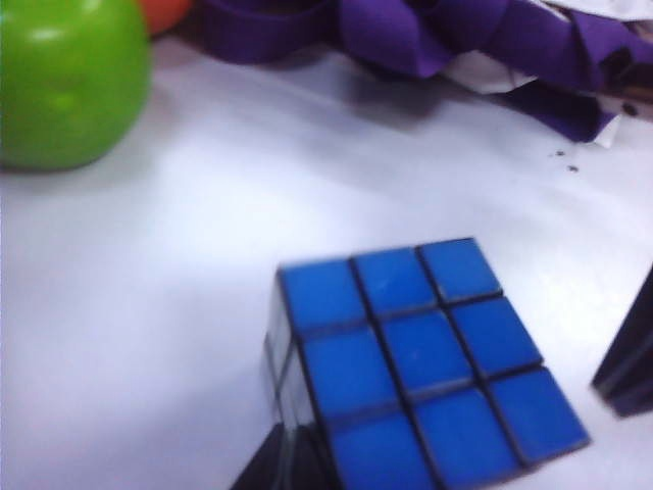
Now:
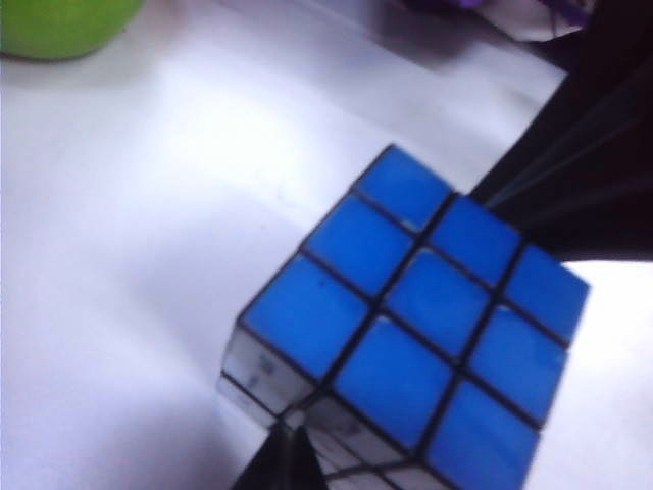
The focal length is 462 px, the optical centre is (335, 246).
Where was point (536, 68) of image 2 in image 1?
[503, 116]
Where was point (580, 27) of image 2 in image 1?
[535, 78]
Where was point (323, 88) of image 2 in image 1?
[309, 161]
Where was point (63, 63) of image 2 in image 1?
[78, 171]
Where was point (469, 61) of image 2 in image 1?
[440, 119]
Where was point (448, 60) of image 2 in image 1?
[420, 120]
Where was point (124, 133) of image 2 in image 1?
[136, 225]
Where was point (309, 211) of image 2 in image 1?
hidden
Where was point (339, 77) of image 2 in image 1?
[322, 149]
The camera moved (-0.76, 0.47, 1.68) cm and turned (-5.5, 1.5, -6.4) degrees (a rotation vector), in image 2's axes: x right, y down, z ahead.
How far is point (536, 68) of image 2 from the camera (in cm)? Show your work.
Same point in image 1: (503, 116)
Lens distortion: small
Corrected for the turn = (503, 116) rotated by (5.5, -1.5, 6.4) degrees = (510, 88)
Parallax in x = 510 − 536 = -26 px
Pixels from centre = 510 − 335 = 175 px
Depth = (focal length × move right − pixels from centre × move ahead) ÷ parallax = (462 × (-0.76) − 175 × 1.68) ÷ (-26) = (-351.12 − 294) ÷ (-26) = -645.12 ÷ (-26) = 24.8 cm
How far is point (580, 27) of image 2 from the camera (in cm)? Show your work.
Same point in image 1: (535, 78)
Lens distortion: small
Corrected for the turn = (535, 78) rotated by (5.5, -1.5, 6.4) degrees = (548, 52)
Parallax in x = 548 − 580 = -32 px
Pixels from centre = 548 − 335 = 213 px
Depth = (focal length × move right − pixels from centre × move ahead) ÷ parallax = (462 × (-0.76) − 213 × 1.68) ÷ (-32) = (-351.12 − 357.84) ÷ (-32) = -708.96 ÷ (-32) = 22.2 cm
